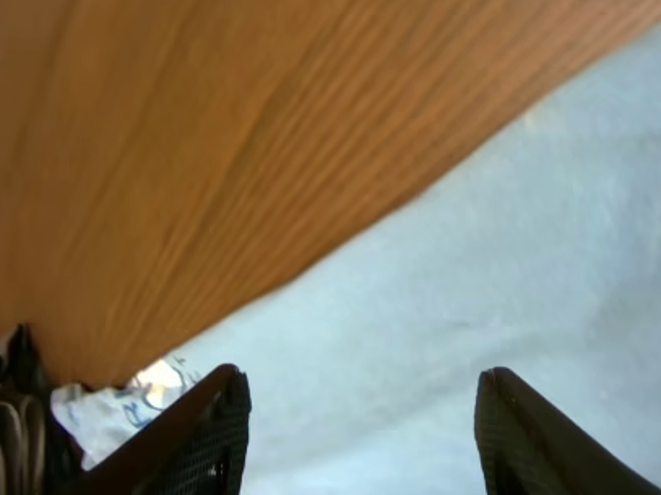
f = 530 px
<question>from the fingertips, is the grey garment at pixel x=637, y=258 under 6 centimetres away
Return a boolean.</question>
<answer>False</answer>
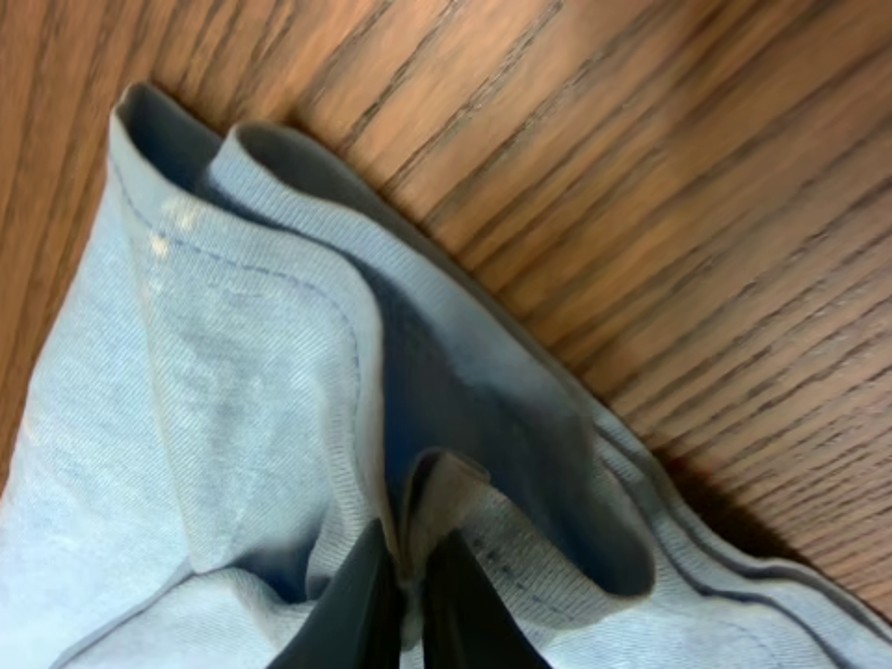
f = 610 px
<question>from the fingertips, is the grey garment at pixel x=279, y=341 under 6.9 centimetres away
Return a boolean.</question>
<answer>True</answer>
